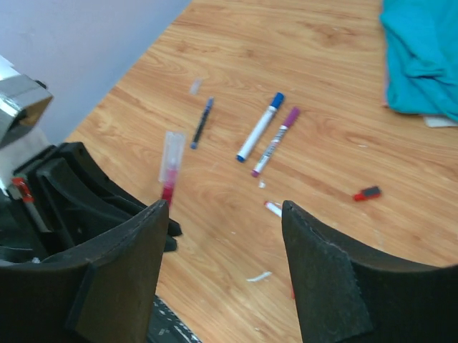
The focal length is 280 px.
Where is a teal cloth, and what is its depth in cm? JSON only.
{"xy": [420, 28], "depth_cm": 42.6}
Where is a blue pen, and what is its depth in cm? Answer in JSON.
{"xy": [205, 113], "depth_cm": 53.4}
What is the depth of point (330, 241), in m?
0.089
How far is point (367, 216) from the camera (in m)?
0.364
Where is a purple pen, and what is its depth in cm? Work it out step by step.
Position in the image: (295, 112)
Edge pixels: (252, 176), (297, 108)
Apparent span = sqrt((297 - 252)^2 + (176 - 108)^2) = 82 px
Real span ≈ 13.9 cm
Depth = focal length * real span / apparent span = 280 * 13.9 / 82 = 47.5 cm
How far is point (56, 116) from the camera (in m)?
0.673
